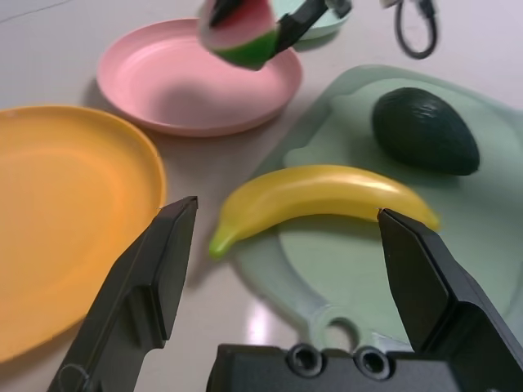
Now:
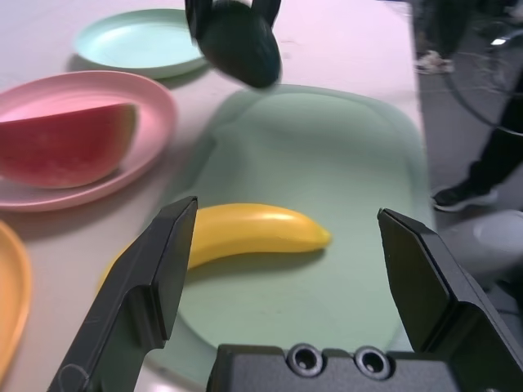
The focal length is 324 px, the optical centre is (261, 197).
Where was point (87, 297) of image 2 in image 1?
[207, 214]
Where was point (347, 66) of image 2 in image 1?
[476, 62]
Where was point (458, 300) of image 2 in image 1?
on the gripper
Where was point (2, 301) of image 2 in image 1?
[142, 198]
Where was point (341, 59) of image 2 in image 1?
[470, 54]
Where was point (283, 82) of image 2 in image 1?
[405, 66]
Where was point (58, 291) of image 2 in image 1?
hidden
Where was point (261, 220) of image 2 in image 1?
[375, 186]
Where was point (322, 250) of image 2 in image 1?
hidden
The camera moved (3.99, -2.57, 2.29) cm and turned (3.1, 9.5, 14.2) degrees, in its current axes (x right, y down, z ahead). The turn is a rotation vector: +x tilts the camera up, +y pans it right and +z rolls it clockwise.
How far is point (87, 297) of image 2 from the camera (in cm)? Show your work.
In image 1: (207, 214)
Lens distortion: small
With the camera's turn undone = (207, 214) rotated by (-3.1, -9.5, -14.2) degrees = (158, 253)
Disparity in x = 158 - 87 = 71 px
Pixels from centre = 158 - 261 = -103 px
Depth = (focal length * move right - pixels from centre * move ahead) / disparity = (324 * 3.99 - (-103) * 2.29) / 71 = (1292.76 - (-235.87)) / 71 = 1528.63 / 71 = 21.5 cm
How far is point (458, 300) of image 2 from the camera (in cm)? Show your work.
In image 1: it moves with the camera, so can't triangulate
Depth by eye: about 7.7 cm
